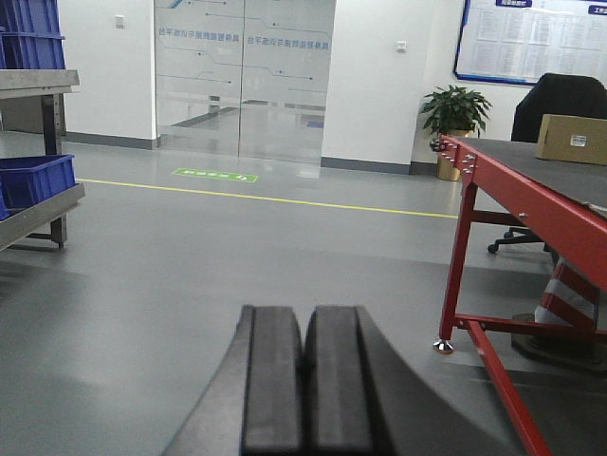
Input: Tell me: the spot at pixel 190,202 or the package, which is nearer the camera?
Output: package
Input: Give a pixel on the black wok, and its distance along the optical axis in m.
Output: Not in frame.
